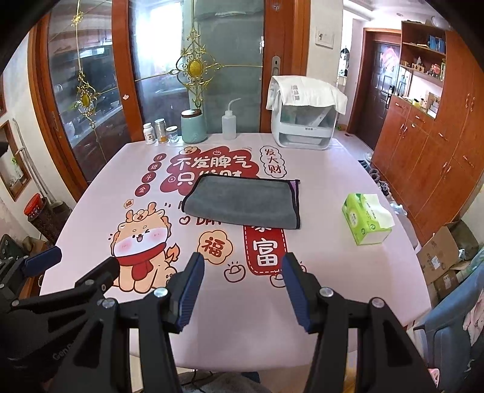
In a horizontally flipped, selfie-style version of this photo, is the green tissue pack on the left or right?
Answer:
left
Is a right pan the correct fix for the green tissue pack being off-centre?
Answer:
yes
